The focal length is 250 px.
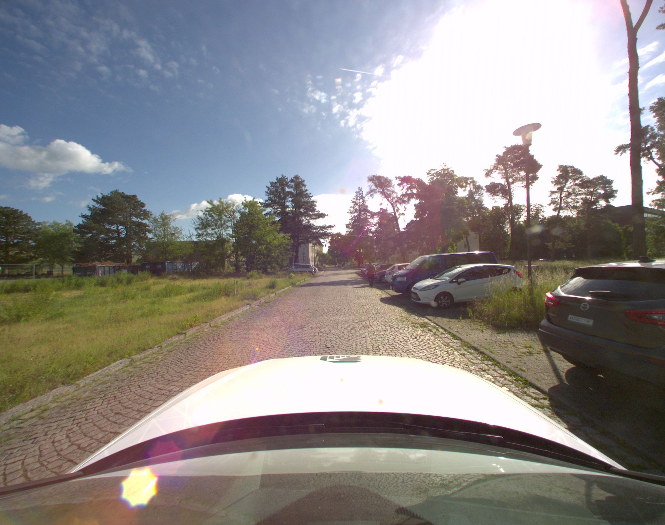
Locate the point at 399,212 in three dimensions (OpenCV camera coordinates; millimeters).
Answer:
(13007, -9975, 51918)

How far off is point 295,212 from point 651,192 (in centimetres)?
9889

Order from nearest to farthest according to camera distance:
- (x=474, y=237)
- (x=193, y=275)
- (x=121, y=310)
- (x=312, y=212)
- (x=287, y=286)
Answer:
(x=121, y=310) < (x=287, y=286) < (x=193, y=275) < (x=312, y=212) < (x=474, y=237)

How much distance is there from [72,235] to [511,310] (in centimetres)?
8403

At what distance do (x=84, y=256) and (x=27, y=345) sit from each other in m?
62.1

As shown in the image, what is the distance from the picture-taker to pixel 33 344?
515 centimetres

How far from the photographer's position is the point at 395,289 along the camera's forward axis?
448 inches

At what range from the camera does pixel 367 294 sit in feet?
39.9

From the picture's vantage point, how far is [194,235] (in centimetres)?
3178

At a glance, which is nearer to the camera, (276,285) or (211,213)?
(276,285)

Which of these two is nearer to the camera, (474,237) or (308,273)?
(308,273)

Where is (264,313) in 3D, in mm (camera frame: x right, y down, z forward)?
(-2395, 1705, 8153)

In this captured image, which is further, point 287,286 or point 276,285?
point 287,286

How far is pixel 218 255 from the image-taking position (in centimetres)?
3310

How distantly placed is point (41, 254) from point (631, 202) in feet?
323

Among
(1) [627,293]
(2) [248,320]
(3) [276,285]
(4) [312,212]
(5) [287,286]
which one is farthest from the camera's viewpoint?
(4) [312,212]

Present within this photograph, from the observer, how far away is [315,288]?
15849 millimetres

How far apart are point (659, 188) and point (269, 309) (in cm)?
10945

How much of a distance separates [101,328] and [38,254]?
83671 millimetres

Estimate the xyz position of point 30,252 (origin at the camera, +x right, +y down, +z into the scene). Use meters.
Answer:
(-78.35, -2.20, 63.65)

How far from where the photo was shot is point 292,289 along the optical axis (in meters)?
16.4

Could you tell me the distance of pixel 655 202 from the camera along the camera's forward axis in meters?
70.3

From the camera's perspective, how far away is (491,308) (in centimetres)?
648
